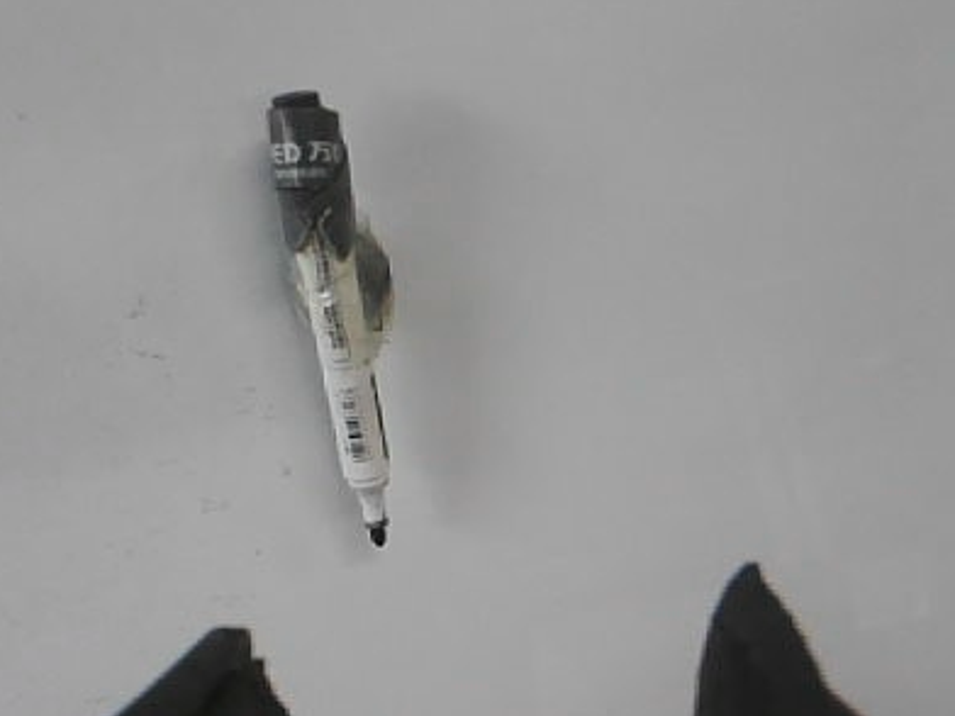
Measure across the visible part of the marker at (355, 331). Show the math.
Actual span ≈ 10.8 cm
Opposite edges: (296, 93), (389, 464)
Span in the image = √((389 − 296)² + (464 − 93)²) = 382 px
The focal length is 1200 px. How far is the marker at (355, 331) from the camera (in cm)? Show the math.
Distance from the camera = focal length × actual span / span in the image = 1200 × 10.8 / 382 = 33.9 cm
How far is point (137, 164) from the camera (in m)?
0.335
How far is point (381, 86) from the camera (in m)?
0.334
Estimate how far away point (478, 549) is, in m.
0.389
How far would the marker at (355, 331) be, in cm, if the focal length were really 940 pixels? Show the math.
Distance from the camera = focal length × actual span / span in the image = 940 × 10.8 / 382 = 26.6 cm
